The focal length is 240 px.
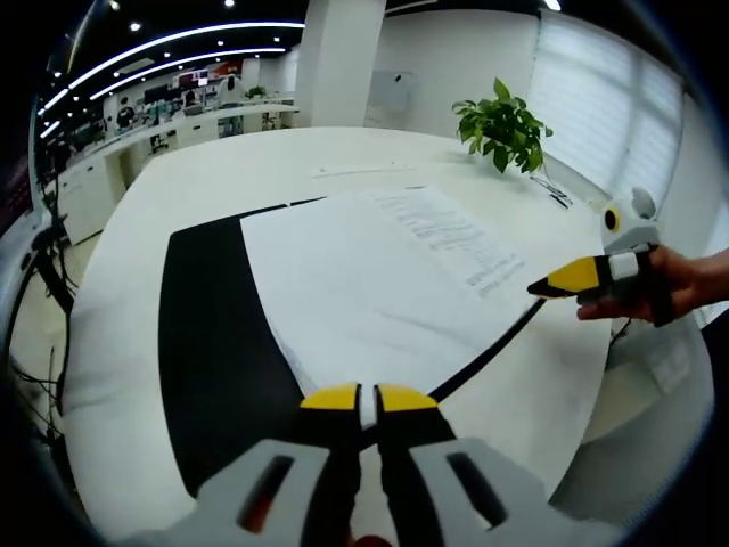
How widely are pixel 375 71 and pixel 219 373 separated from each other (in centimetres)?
399.6

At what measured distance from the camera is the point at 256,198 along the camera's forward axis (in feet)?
1.14

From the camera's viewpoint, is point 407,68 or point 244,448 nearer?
point 244,448

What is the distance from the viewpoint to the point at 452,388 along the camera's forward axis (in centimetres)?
16.7

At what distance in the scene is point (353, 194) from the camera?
0.38 m

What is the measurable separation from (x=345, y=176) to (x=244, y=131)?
4.76m

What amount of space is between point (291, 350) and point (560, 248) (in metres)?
0.55

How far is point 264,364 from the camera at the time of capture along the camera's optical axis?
0.16 meters

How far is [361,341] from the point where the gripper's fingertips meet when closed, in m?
0.07

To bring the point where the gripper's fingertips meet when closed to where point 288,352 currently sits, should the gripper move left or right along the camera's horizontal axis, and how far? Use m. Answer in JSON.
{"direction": "left", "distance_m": 0.063}

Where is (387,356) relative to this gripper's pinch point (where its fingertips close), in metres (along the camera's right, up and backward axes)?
(0.012, -0.005, -0.062)

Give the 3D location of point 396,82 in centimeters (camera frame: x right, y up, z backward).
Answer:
(40.3, 258.8, -247.7)

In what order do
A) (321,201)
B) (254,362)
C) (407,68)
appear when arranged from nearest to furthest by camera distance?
(254,362)
(321,201)
(407,68)

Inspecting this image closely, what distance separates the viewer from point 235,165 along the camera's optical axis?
46.3cm

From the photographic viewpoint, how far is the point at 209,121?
1.42m

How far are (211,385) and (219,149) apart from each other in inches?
28.69

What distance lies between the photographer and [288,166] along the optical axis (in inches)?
18.38

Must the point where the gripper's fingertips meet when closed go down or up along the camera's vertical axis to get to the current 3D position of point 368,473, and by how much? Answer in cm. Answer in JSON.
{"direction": "down", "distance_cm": 6.9}

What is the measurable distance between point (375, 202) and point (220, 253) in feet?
0.78

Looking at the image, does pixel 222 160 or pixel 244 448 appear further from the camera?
pixel 222 160

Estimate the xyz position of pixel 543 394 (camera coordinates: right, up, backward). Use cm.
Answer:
(16.9, -11.6, -16.1)

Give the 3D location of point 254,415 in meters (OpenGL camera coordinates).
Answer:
(-0.077, -0.096, -0.130)

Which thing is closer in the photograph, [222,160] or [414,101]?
[222,160]

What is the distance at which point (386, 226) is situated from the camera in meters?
0.32

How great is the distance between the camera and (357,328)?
0.19m

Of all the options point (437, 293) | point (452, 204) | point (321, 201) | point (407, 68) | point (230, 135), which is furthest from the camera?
point (230, 135)

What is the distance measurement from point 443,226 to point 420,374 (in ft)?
0.78
